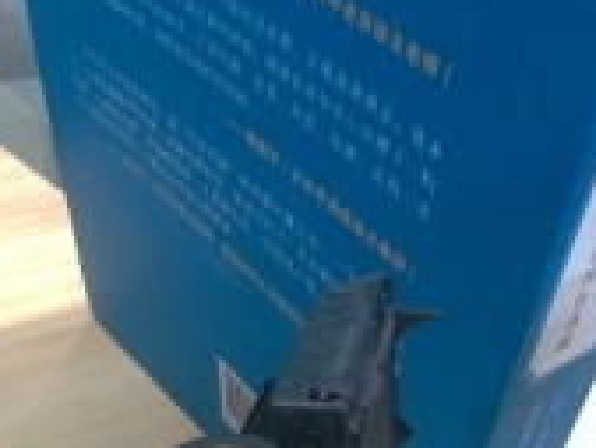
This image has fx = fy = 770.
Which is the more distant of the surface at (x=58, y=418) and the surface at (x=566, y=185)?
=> The surface at (x=58, y=418).
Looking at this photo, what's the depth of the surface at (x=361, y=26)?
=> 0.116m.
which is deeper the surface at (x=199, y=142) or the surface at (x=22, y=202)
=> The surface at (x=22, y=202).
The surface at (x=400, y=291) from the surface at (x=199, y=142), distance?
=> 0.063m.
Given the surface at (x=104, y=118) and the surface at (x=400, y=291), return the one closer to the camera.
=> The surface at (x=400, y=291).
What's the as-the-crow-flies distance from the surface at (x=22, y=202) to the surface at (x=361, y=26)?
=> 0.257m.
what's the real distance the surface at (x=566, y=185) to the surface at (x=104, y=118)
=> 0.145m.
